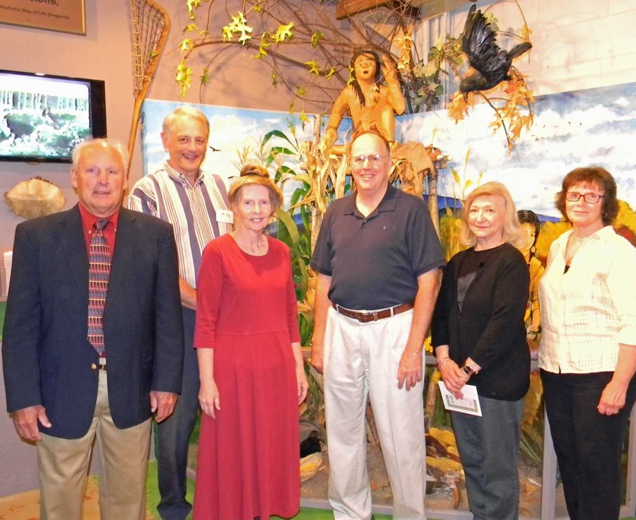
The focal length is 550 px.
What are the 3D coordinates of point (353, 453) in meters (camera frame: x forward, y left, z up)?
(2.41, -0.16, -0.84)

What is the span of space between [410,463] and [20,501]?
2.03 m

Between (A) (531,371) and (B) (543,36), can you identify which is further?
(B) (543,36)

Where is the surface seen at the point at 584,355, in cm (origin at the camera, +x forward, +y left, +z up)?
(210, -100, -36)

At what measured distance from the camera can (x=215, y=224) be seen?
97.0 inches

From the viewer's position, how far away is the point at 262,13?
3684mm

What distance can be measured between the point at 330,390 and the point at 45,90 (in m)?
2.03

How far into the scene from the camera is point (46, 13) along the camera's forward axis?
2743 mm

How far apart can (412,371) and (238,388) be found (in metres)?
0.70

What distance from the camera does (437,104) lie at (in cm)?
371

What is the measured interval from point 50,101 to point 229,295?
63.4 inches

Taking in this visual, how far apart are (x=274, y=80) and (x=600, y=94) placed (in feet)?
6.52

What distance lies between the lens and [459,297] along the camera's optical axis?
2251mm

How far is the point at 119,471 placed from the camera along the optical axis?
74.4 inches

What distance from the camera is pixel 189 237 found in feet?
7.87

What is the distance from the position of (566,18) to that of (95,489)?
372cm

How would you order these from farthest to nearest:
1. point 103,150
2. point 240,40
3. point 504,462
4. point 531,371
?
point 240,40
point 531,371
point 504,462
point 103,150

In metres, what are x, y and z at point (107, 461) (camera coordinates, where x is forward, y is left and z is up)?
(1.90, 0.74, -0.70)

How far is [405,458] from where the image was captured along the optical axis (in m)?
2.28

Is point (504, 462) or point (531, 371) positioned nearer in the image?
point (504, 462)

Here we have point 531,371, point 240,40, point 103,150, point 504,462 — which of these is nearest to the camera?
point 103,150

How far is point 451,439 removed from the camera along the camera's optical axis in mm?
2912

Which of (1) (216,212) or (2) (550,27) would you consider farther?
(2) (550,27)
